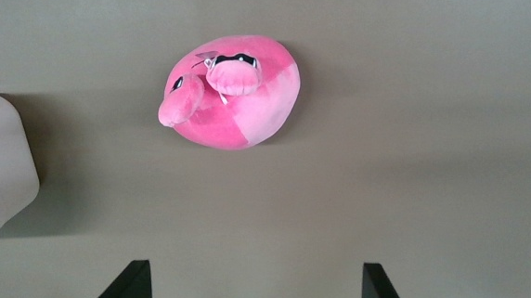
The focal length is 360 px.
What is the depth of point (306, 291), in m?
0.658
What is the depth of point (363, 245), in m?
0.626
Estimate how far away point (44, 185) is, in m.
0.616
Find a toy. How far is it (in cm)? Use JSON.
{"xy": [237, 97], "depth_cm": 40.0}
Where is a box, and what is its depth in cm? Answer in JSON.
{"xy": [8, 161], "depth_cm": 52.4}
